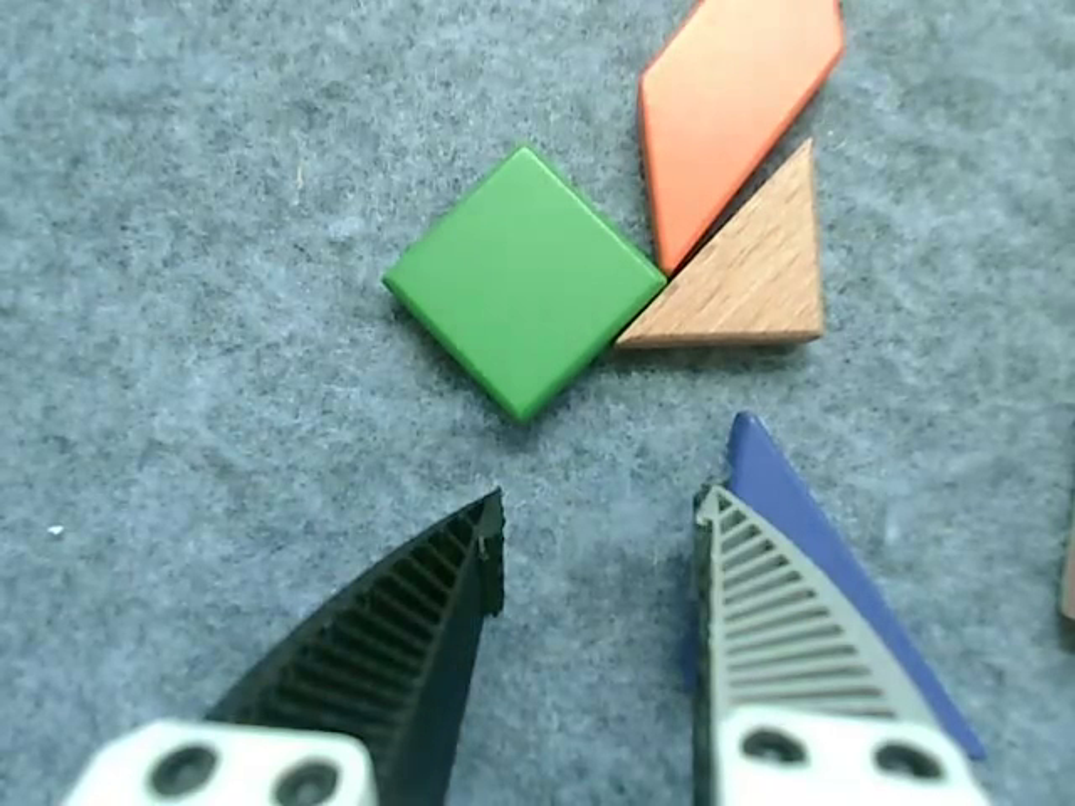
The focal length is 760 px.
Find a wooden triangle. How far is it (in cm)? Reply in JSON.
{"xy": [748, 271], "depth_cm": 12.7}
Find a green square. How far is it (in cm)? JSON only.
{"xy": [524, 279], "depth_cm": 12.8}
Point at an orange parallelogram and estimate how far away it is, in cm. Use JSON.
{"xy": [738, 101], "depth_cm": 12.9}
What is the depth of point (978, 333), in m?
0.134
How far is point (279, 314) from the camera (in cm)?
13.8
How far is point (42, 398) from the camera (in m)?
0.139
